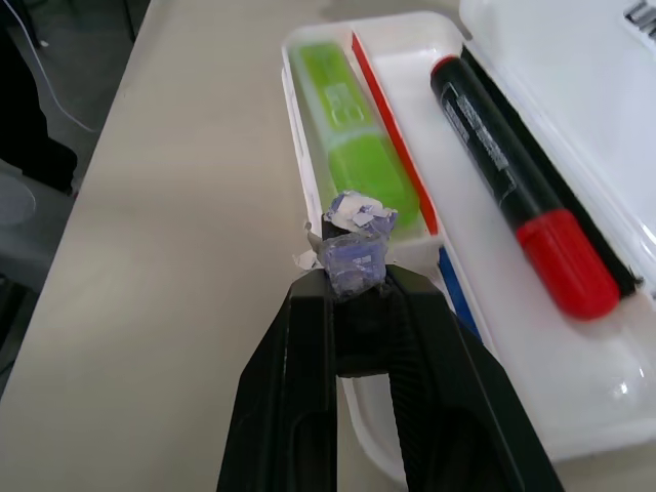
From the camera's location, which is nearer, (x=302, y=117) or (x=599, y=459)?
(x=599, y=459)

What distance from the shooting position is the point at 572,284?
0.123 meters

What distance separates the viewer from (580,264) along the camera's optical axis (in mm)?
123

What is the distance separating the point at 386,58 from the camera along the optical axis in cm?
21.5

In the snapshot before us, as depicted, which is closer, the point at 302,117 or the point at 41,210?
the point at 302,117

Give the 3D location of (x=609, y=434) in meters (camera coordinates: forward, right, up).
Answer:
(0.105, 0.076, -0.050)

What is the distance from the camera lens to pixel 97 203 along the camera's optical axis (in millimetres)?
171

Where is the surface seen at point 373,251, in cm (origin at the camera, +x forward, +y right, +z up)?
(8.9, 1.1, -0.1)

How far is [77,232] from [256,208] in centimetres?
7.4

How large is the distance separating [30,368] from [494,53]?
0.746 ft

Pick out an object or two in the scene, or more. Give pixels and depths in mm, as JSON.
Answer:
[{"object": "green marker", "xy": [353, 154], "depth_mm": 152}, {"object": "small grey stub", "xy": [353, 252], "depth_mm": 89}]

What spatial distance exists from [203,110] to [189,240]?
0.275ft

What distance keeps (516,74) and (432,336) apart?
0.158 meters

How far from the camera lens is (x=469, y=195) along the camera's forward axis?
16.1 centimetres

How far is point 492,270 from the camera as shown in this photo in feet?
0.462

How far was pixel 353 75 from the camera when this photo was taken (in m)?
0.184

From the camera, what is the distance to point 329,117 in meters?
0.166

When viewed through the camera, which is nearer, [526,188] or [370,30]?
[526,188]
